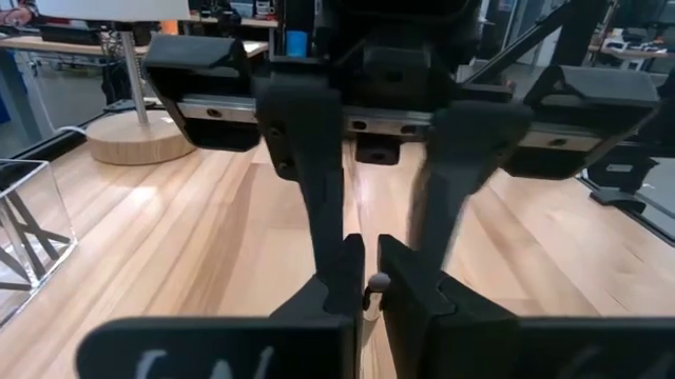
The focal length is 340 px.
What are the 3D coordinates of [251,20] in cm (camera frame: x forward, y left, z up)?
(319.9, 83.8, 162.4)

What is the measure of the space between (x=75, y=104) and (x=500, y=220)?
333.1 centimetres

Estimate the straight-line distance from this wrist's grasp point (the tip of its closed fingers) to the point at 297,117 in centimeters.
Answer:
5.2

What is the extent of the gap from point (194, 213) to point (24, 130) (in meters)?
2.647

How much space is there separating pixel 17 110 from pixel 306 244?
2743 millimetres

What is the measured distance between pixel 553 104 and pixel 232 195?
12.93 inches

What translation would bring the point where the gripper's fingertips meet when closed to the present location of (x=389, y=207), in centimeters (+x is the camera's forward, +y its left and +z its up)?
(27.8, -4.6, 0.2)

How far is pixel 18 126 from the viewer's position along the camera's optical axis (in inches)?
84.65

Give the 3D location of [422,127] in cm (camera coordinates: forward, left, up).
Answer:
(13.6, -3.3, 2.6)

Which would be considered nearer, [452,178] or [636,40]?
[452,178]

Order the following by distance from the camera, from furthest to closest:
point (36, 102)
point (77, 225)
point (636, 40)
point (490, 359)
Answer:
point (636, 40) → point (36, 102) → point (77, 225) → point (490, 359)

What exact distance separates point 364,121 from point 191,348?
0.115 metres

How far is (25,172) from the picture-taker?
0.260 meters

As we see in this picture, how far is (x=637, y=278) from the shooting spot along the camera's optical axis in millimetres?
310

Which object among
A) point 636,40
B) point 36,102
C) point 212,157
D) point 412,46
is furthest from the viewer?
point 636,40

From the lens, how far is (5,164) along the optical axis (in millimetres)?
258

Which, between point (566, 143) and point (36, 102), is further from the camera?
point (36, 102)

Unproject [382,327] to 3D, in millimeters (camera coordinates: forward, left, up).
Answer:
(242, -30, -96)

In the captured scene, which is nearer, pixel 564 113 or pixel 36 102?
pixel 564 113

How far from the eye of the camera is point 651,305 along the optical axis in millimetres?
280

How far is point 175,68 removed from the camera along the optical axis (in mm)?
128

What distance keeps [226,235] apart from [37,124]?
2.751 m

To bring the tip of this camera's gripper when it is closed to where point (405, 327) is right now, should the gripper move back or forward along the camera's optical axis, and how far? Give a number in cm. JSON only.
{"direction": "back", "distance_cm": 3.5}

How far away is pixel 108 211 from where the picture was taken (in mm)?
341

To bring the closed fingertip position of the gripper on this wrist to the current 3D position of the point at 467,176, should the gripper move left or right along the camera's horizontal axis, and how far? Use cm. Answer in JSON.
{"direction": "right", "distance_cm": 3.7}

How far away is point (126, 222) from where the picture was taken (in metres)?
0.328

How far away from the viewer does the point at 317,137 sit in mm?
121
